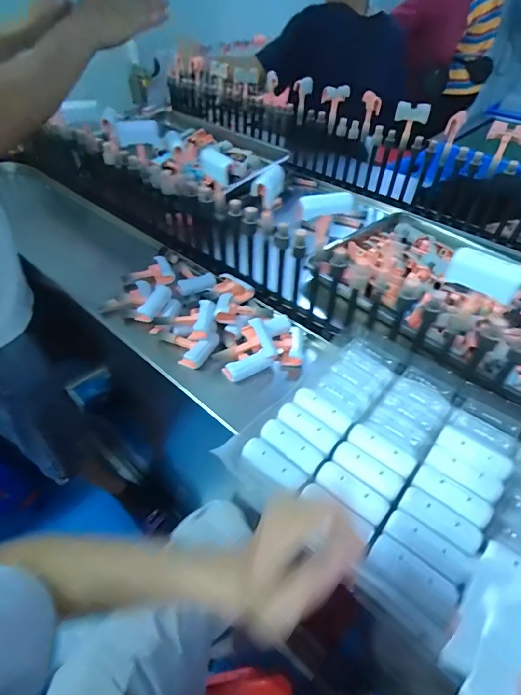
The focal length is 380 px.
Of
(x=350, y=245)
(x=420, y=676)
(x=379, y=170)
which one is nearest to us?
(x=420, y=676)

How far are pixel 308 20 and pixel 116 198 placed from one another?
3.249 feet

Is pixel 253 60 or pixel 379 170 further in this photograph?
pixel 253 60

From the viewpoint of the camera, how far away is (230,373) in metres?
0.62

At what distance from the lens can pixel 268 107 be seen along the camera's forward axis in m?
1.26

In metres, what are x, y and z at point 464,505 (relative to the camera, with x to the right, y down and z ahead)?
(0.207, 0.160, 0.386)

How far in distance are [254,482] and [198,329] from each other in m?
0.32

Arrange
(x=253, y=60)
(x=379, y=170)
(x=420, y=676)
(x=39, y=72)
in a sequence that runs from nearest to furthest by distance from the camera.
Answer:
(x=39, y=72) → (x=420, y=676) → (x=379, y=170) → (x=253, y=60)

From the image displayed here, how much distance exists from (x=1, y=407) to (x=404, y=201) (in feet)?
3.90

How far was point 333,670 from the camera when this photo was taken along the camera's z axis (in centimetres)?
103.6

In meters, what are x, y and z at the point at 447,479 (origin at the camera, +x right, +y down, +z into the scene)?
(0.198, 0.140, 0.403)

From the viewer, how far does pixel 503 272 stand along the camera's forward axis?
427 mm

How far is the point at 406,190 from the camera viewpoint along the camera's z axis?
108.6cm

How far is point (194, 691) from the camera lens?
1.769 ft

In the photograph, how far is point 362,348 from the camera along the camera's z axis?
1.783 ft

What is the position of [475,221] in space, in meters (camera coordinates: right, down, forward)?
(0.573, -0.334, 1.012)

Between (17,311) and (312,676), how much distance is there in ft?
3.97

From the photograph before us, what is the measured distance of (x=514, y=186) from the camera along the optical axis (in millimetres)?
958

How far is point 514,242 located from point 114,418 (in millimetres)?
1495

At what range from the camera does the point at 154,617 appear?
1.671 feet

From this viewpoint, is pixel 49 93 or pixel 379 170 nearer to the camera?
pixel 49 93

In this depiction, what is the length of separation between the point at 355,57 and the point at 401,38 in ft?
0.66
